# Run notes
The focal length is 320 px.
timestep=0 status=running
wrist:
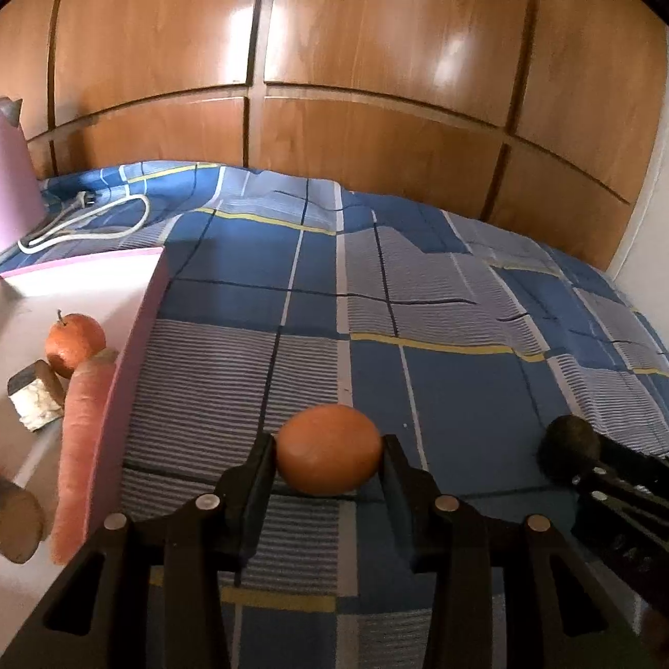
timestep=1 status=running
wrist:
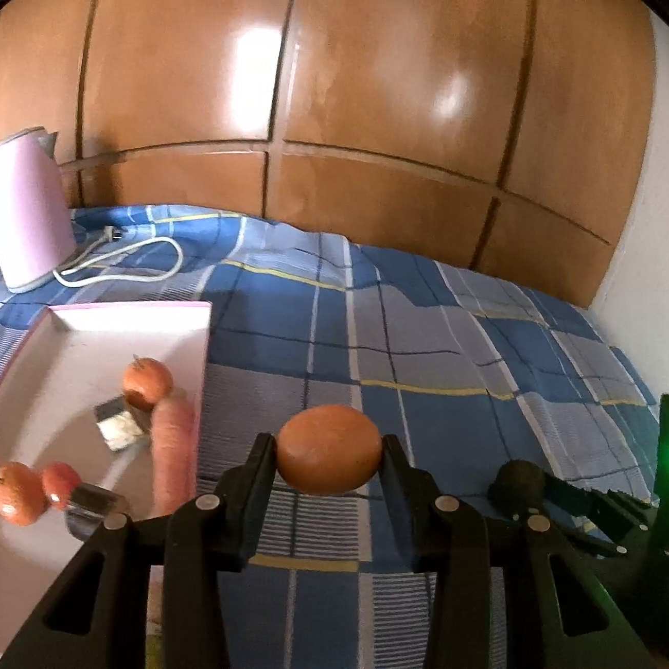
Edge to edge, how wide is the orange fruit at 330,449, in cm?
3.7 cm.

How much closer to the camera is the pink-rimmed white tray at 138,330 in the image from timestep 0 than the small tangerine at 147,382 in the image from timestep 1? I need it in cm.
3.6 cm.

